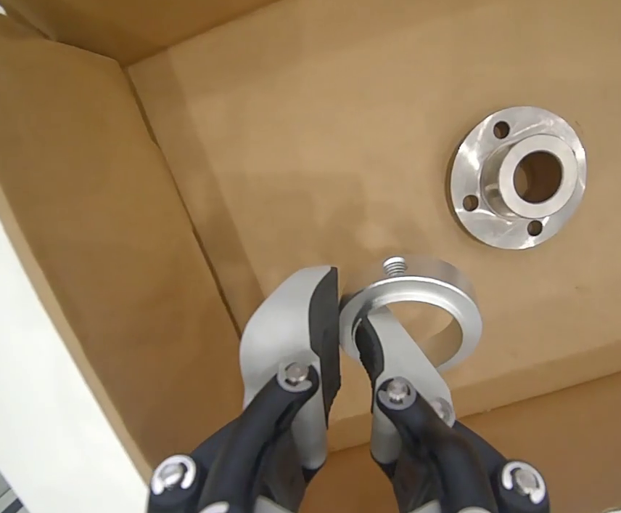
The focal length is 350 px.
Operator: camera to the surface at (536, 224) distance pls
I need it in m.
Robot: I'd estimate 0.141 m.
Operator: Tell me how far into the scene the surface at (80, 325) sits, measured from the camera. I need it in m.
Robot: Close to 0.106 m.
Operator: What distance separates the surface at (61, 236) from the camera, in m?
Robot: It's roughly 0.110 m from the lens.
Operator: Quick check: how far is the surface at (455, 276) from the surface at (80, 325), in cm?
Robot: Close to 11.6 cm.
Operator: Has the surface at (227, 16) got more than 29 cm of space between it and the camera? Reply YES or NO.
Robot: NO.
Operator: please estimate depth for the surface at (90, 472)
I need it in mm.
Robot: Roughly 194 mm from the viewpoint.
